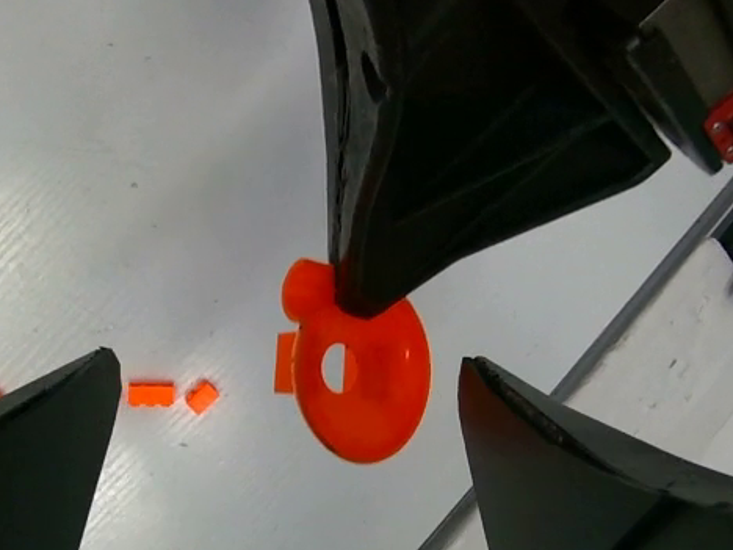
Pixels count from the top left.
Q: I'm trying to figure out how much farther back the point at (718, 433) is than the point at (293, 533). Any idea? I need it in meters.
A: 0.135 m
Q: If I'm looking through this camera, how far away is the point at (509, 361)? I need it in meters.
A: 0.408 m
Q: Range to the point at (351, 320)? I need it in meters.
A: 0.161 m
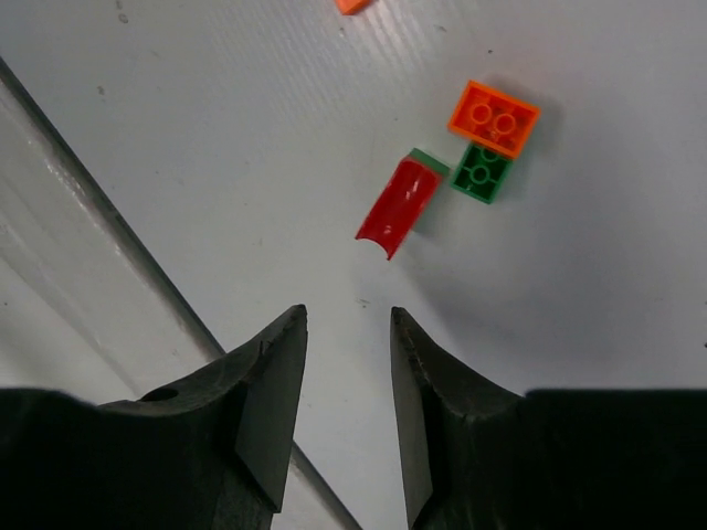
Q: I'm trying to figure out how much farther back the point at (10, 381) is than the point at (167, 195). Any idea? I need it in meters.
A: 0.196 m
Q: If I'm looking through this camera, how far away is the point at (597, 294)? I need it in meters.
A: 0.168 m
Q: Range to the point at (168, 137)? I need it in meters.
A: 0.205 m
